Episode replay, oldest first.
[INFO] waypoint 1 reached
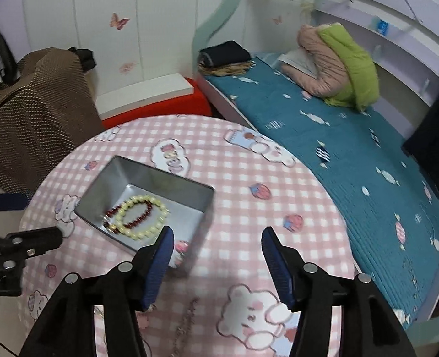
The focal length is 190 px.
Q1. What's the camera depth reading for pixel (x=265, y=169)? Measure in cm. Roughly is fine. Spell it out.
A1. thirty centimetres

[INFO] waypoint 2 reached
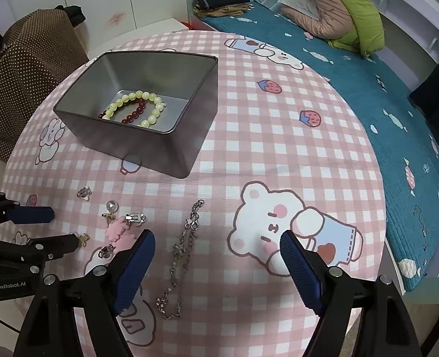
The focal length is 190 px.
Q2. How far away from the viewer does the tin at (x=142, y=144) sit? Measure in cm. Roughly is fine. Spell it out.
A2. thirteen centimetres

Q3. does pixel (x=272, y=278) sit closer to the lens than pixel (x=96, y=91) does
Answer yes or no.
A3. yes

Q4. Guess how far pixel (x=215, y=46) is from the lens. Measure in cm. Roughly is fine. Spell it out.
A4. twenty-six centimetres

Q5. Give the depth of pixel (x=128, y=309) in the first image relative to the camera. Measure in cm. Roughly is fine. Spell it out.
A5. five centimetres

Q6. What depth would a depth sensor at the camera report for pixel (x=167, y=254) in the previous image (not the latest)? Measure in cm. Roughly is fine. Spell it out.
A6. ten centimetres

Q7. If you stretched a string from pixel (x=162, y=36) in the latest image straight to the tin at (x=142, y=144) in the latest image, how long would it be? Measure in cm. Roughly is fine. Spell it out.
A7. twenty-nine centimetres

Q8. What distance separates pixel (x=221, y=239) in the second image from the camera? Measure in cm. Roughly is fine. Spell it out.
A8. fifteen centimetres

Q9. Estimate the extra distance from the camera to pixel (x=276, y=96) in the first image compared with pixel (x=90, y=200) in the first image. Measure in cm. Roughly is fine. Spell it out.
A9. eighty-one centimetres

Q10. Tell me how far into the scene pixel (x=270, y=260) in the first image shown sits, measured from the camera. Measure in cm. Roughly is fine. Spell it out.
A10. ten centimetres

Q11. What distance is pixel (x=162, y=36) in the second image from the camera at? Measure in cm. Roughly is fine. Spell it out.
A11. twenty-eight centimetres

